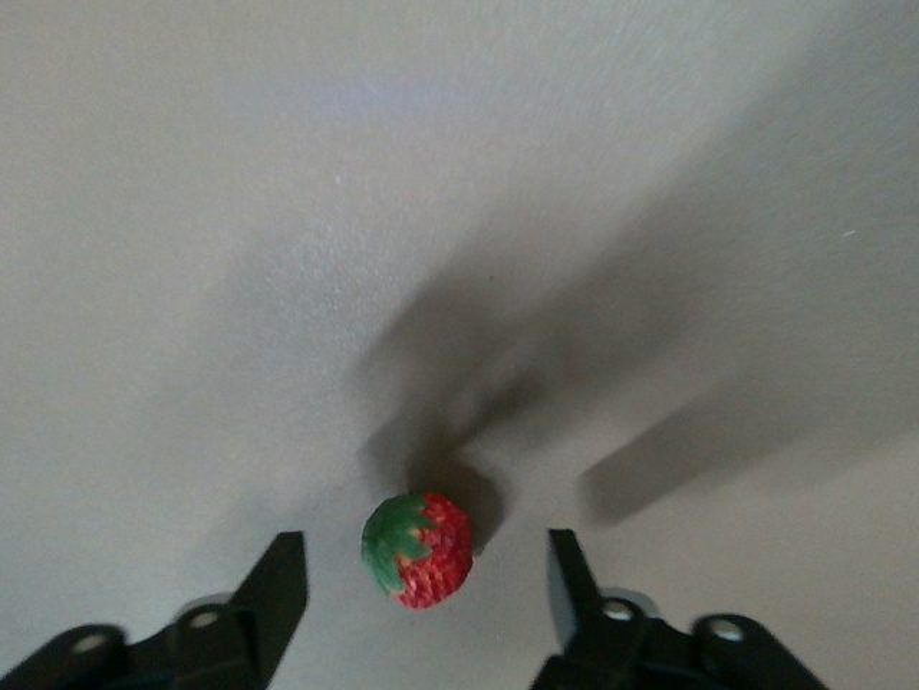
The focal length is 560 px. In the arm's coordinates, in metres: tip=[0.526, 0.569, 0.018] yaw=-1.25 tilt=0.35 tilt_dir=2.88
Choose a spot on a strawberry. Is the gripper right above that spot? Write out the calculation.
Strawberry: pixel (417, 539)
Going straight down, the gripper lands at: (426, 549)
Gap right in the image: about 0.000 m
Gap up in the image: about 0.013 m
Image right, in the arm's axes = (cos(yaw), sin(yaw)) = (cos(-1.25), sin(-1.25)) = (0.315, -0.949)
Image up, in the arm's axes = (-sin(yaw), cos(yaw)) = (0.949, 0.315)
Move = gap right * image right + gap up * image up = 0.000 * (0.315, -0.949) + 0.013 * (0.949, 0.315) = (0.012, 0.004) m
Target = tip + move = (0.526, 0.569) + (0.012, 0.004) = (0.538, 0.573) m
Length of the move = sqrt(0.012^2 + 0.004^2) = 0.013 m
Lined up (within 0.02 m)? 0.013 < 0.02, so yes
